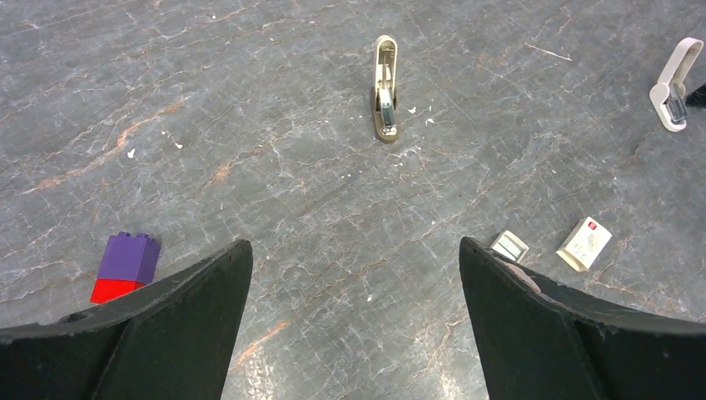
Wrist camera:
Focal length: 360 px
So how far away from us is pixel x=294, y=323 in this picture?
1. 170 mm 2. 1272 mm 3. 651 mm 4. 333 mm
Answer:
4.
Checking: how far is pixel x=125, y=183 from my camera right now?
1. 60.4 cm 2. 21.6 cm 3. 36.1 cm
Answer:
3.
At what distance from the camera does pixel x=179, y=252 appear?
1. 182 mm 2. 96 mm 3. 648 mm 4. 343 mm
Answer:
4.
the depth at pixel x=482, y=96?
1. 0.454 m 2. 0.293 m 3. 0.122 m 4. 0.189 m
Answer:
1.
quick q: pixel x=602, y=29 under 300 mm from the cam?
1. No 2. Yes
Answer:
1.
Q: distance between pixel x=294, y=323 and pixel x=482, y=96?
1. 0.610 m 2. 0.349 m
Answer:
2.
